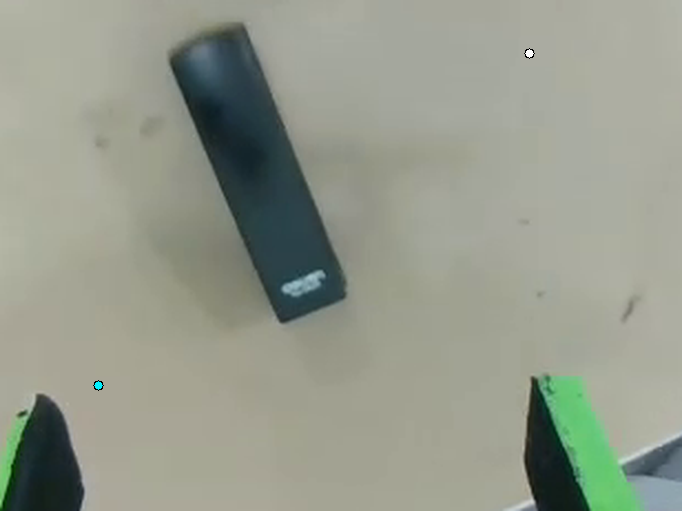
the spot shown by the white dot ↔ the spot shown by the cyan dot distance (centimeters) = 23
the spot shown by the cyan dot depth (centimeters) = 34
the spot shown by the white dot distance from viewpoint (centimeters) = 33
